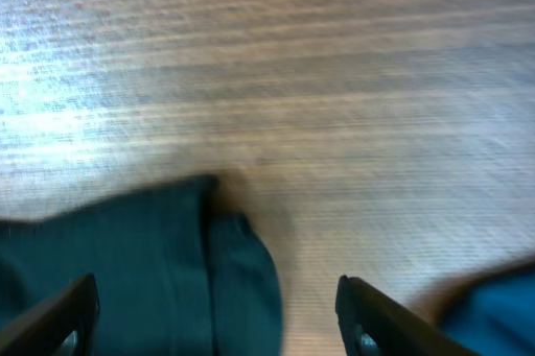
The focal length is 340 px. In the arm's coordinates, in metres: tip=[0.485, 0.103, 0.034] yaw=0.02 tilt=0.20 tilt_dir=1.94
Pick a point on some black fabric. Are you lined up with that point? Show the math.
Black fabric: pixel (180, 263)
Going straight down, the gripper lands at: (231, 231)
Gap right in the image: about -0.020 m
Gap up in the image: about -0.016 m
Image right, in the arm's axes = (cos(yaw), sin(yaw)) = (cos(0.02), sin(0.02)) = (1.000, 0.020)
Image up, in the arm's axes = (-sin(yaw), cos(yaw)) = (-0.020, 1.000)
Move = gap right * image right + gap up * image up = -0.020 * (1.000, 0.020) + (-0.016) * (-0.020, 1.000) = (-0.020, -0.016) m
Goal = tip + move = (0.485, 0.103) + (-0.020, -0.016) = (0.465, 0.087) m
Distance to move = sqrt((-0.020)^2 + (-0.016)^2) = 0.026 m
Lined up (within 0.02 m)? 0.026 >= 0.02, so no
